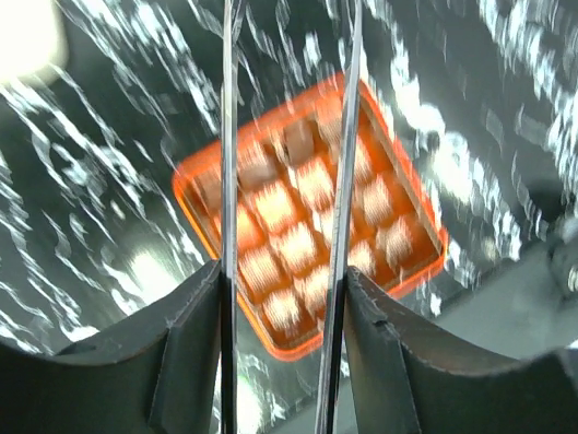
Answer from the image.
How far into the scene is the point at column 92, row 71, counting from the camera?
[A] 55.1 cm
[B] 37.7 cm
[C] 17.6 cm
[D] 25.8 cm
B
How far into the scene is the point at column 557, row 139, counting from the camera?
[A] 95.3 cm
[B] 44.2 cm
B
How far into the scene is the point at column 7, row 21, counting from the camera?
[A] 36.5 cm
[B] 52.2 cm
A
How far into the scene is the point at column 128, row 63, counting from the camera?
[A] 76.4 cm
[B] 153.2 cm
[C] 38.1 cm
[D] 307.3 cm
C
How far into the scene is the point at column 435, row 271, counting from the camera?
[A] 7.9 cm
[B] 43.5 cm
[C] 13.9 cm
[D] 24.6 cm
B
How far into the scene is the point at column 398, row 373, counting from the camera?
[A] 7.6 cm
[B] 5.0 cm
A
